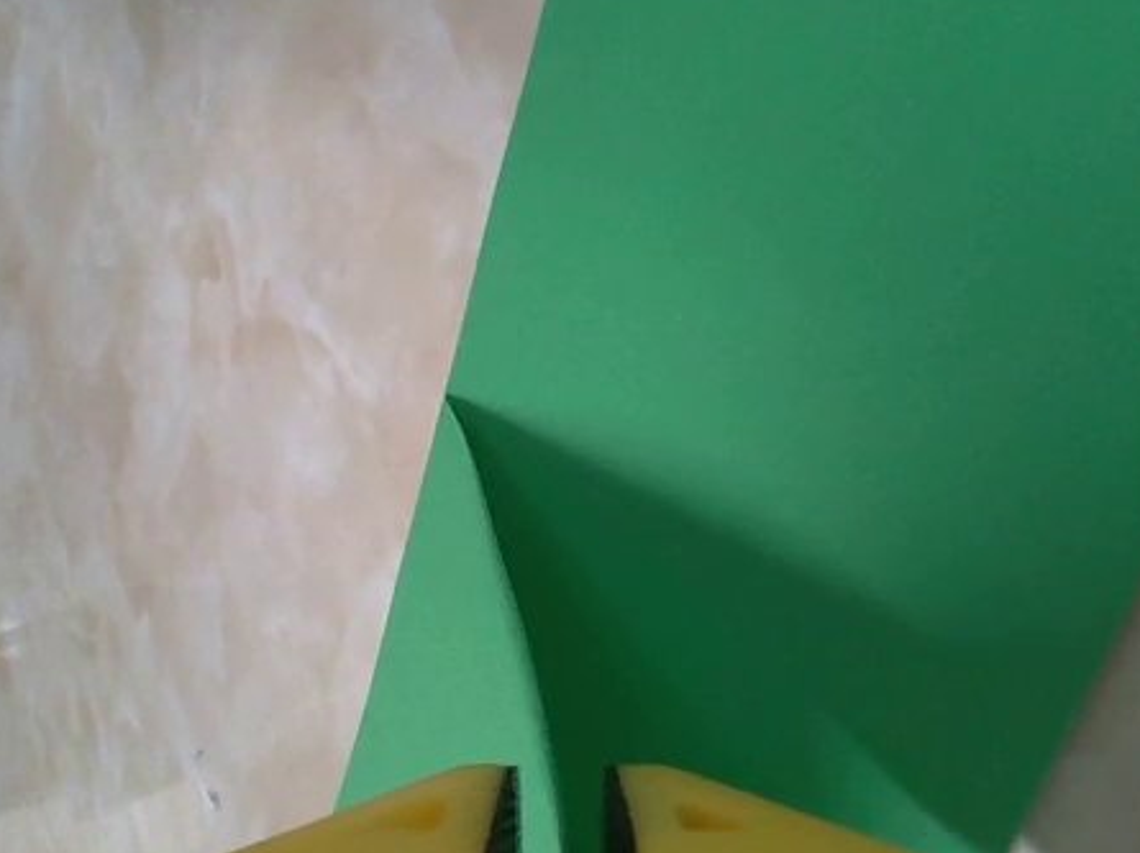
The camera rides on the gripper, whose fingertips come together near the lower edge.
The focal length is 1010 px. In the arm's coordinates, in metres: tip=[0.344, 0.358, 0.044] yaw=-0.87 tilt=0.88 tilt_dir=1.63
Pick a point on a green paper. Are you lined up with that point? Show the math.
Green paper: pixel (936, 126)
Where the gripper would land if lowered vertically: (758, 744)
Error right in the picture: about 0.023 m
Error up in the picture: about 0.066 m
Picture right, in the arm's axes = (cos(yaw), sin(yaw)) = (cos(-0.87), sin(-0.87)) = (0.645, -0.764)
Picture up, in the arm's axes = (-sin(yaw), cos(yaw)) = (0.764, 0.645)
Move = error right * picture right + error up * picture up = 0.023 * (0.645, -0.764) + 0.066 * (0.764, 0.645) = (0.065, 0.025) m
New position = tip + move = (0.344, 0.358) + (0.065, 0.025) = (0.409, 0.383) m
Length of the move = sqrt(0.065^2 + 0.025^2) = 0.070 m
Lined up (within 0.02 m)? 0.070 >= 0.02, so no
